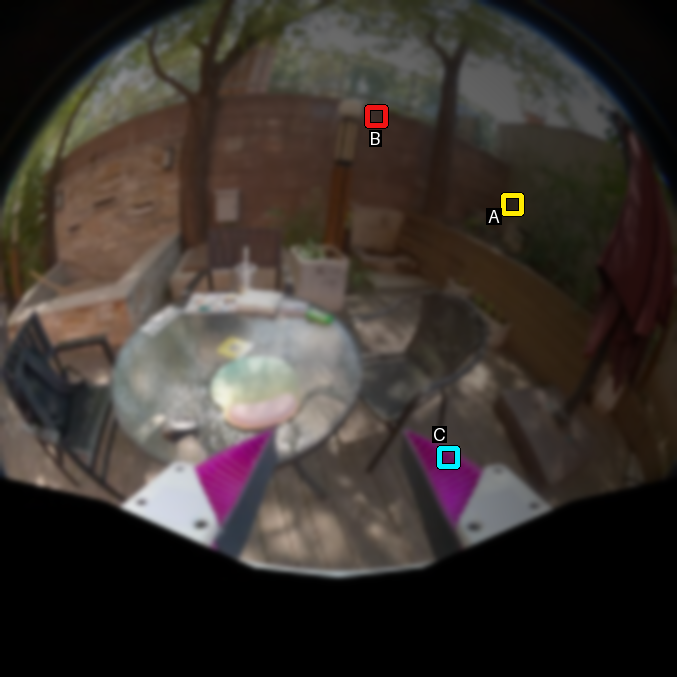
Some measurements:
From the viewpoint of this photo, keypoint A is 3.95 metres away.
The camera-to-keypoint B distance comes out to 2.85 metres.
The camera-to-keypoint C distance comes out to 0.11 metres.
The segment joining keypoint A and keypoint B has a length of 3.21 metres.
